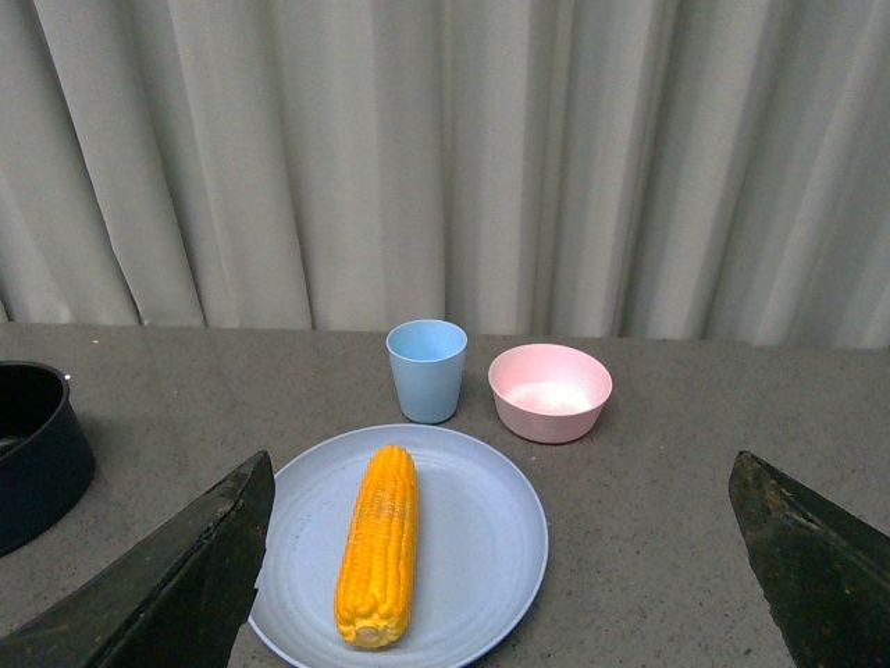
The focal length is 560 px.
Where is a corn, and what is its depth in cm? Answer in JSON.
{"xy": [378, 540], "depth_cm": 36.7}
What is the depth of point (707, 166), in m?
0.598
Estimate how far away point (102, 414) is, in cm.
57.6
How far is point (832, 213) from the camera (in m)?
0.610
